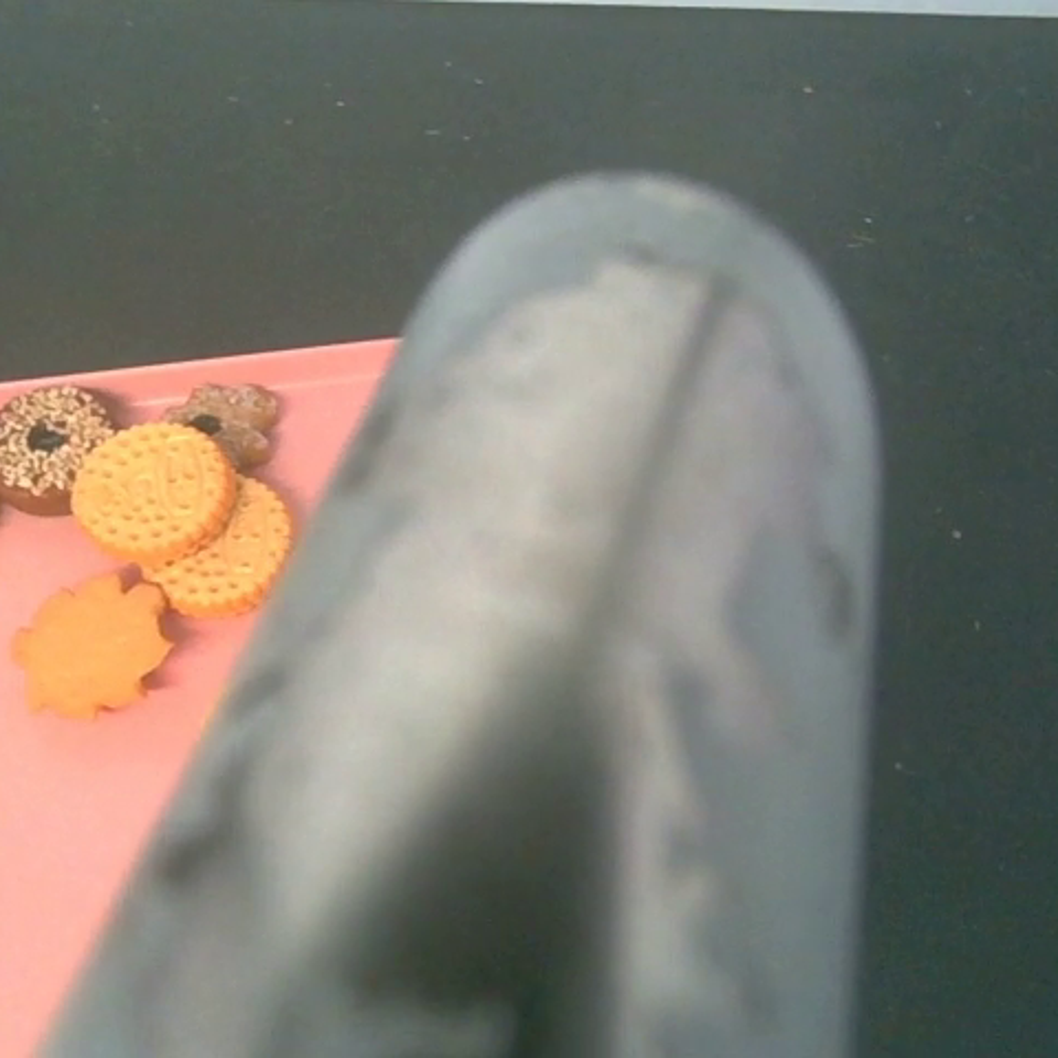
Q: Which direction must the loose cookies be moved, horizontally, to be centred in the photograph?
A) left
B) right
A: B
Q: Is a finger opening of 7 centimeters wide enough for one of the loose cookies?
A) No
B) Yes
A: B
